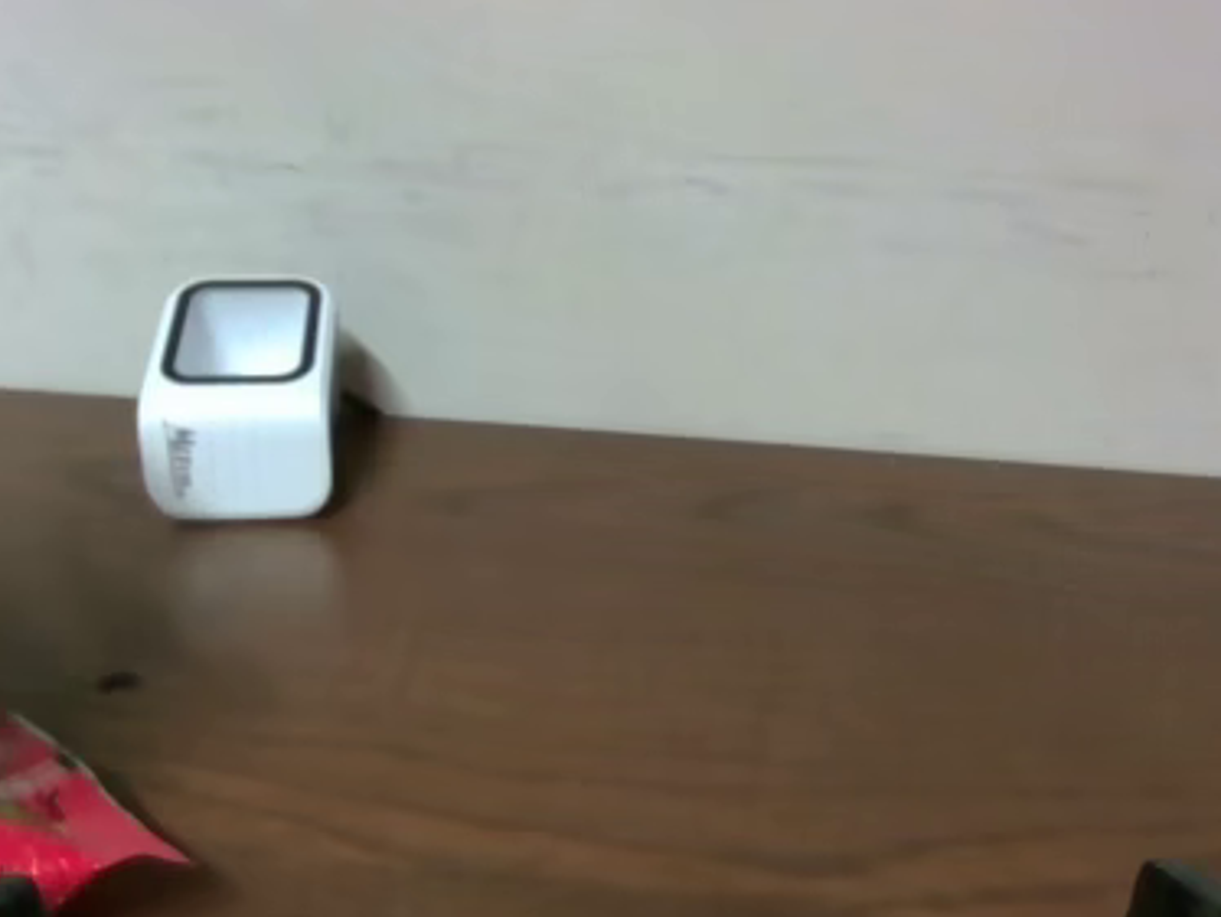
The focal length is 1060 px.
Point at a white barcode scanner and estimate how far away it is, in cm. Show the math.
Pixel: (236, 399)
Edges: (142, 398), (334, 398)
Apparent span = 334 - 142 = 192 px
Physical span: about 8.7 cm
Depth = focal length * physical span / apparent span = 1060 * 8.7 / 192 = 48.0 cm
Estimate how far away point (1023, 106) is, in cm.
50.3
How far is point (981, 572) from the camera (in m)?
0.48
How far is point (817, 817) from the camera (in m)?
0.34
